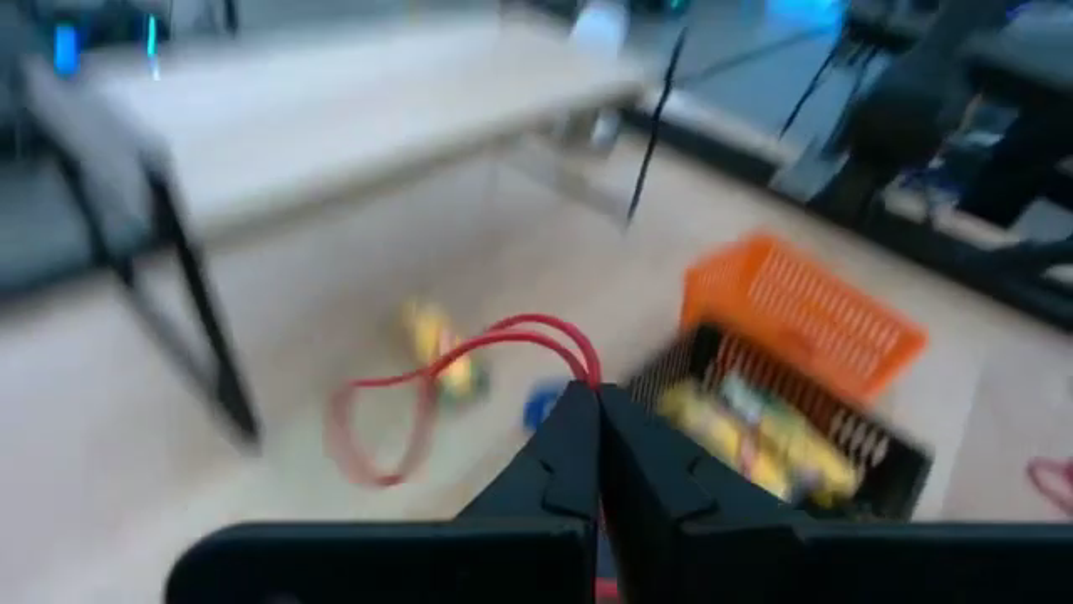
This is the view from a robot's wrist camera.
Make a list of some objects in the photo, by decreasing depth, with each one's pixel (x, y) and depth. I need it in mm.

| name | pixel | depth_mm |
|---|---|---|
| orange plastic basket | [761, 289] | 469 |
| yellow package | [431, 333] | 372 |
| yellow package | [684, 406] | 352 |
| yellow package | [805, 452] | 329 |
| black plastic basket | [896, 468] | 315 |
| white table | [210, 140] | 285 |

